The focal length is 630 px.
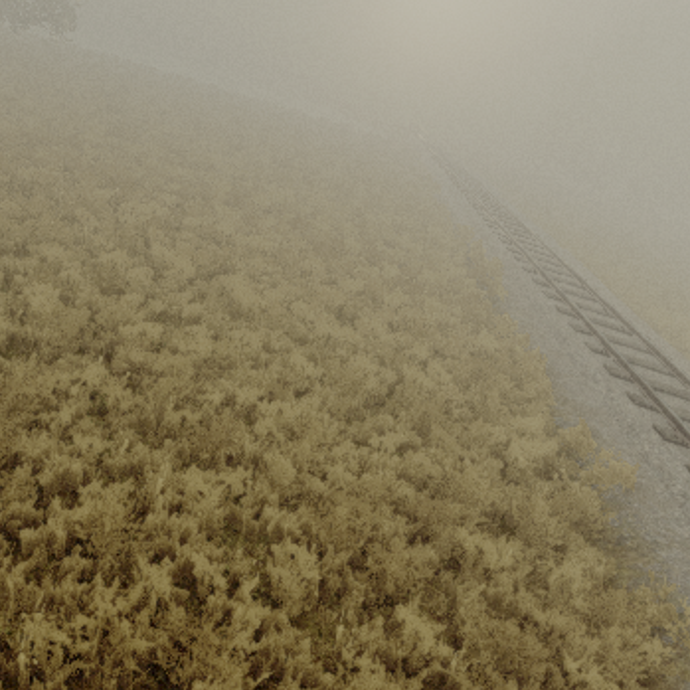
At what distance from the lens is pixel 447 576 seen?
762 cm

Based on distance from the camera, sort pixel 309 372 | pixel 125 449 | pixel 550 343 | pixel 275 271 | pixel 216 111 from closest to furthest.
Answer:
1. pixel 125 449
2. pixel 309 372
3. pixel 275 271
4. pixel 550 343
5. pixel 216 111

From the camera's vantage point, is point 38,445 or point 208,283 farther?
point 208,283

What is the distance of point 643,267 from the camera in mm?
31103

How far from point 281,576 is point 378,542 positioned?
139 cm

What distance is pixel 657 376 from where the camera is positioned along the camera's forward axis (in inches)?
591

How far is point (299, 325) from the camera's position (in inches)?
469

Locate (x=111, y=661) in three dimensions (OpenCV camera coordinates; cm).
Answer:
(-186, 245, 520)

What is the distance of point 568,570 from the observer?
25.5ft

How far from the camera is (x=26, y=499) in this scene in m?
6.31

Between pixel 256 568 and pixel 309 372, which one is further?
pixel 309 372

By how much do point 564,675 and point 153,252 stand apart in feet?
31.7

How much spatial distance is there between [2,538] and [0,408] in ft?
6.12

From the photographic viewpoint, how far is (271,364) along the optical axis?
415 inches

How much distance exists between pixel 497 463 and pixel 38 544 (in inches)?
247

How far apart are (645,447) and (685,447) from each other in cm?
88

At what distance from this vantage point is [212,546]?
253 inches

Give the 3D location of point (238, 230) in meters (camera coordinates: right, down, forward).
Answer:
(-2.88, -3.11, 16.44)

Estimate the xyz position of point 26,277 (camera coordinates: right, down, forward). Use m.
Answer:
(-5.28, -1.13, 9.99)

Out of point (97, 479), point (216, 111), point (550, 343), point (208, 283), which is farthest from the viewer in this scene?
point (216, 111)

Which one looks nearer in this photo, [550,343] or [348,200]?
[550,343]

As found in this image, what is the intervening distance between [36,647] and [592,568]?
6381 millimetres

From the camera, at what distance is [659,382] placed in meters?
14.5
